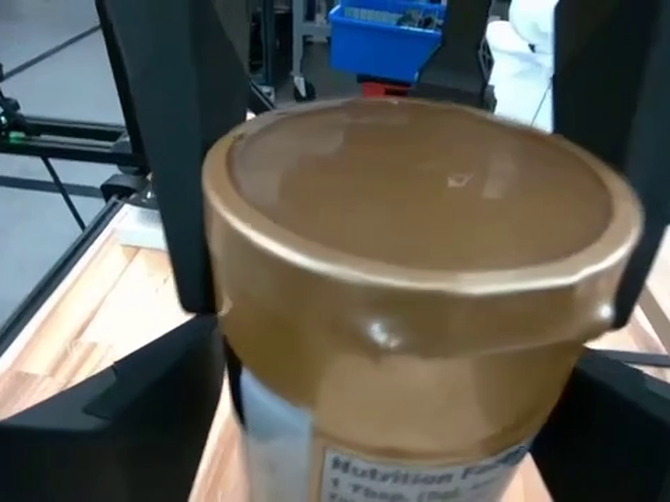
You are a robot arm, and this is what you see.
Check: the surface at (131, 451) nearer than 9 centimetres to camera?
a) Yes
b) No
a) Yes
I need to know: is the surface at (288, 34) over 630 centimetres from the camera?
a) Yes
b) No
b) No
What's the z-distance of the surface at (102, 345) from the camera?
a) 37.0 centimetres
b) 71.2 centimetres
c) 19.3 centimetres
a) 37.0 centimetres
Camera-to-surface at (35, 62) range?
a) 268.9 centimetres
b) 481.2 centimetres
a) 268.9 centimetres
